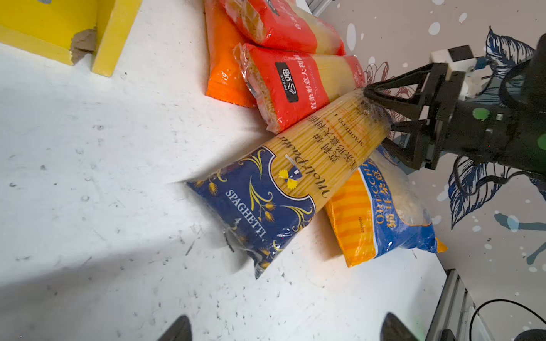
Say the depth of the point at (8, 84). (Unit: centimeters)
Close to 15.6cm.
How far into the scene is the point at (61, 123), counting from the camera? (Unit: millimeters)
Close to 164mm.
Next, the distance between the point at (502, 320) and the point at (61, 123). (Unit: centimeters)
I'd say 76.1cm.
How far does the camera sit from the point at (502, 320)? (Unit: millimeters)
507mm or so.
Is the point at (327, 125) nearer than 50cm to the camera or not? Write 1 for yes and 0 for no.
1
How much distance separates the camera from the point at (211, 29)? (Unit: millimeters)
About 289mm from the camera.
